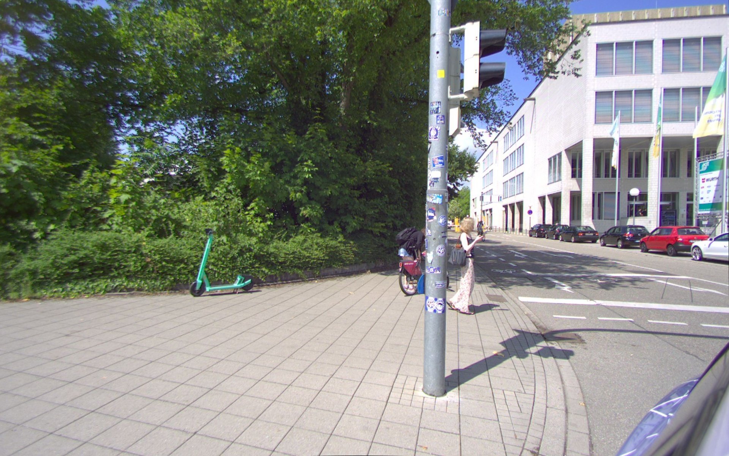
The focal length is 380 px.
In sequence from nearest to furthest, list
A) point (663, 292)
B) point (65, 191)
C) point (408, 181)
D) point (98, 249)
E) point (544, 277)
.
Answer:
1. point (98, 249)
2. point (65, 191)
3. point (663, 292)
4. point (544, 277)
5. point (408, 181)

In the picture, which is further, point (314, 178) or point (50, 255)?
point (314, 178)

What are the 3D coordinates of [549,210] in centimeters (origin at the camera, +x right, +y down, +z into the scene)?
(2266, -154, 4502)

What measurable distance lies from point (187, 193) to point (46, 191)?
12.0 ft

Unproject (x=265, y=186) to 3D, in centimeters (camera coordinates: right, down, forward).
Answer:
(-218, -83, 877)

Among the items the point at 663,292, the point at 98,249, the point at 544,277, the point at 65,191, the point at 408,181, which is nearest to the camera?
the point at 98,249

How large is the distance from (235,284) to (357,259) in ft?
13.1

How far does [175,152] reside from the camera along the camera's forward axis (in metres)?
10.4

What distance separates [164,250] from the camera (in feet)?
23.0

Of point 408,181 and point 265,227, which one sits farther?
point 408,181

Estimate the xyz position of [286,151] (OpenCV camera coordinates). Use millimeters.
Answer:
(-1926, -1812, 9875)

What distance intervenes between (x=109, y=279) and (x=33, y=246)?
1582 mm

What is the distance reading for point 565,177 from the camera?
1569 inches

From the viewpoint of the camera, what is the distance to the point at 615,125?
29.3 meters

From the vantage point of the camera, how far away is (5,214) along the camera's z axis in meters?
7.31

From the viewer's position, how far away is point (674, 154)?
42719 millimetres

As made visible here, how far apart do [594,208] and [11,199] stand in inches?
1529

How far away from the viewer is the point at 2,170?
247 inches

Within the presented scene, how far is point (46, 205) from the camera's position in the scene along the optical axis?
6.92 m

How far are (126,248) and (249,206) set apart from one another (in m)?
2.59

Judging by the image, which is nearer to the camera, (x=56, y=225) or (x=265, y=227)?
(x=56, y=225)

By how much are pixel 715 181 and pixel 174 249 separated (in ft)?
92.4

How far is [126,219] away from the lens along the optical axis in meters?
7.20
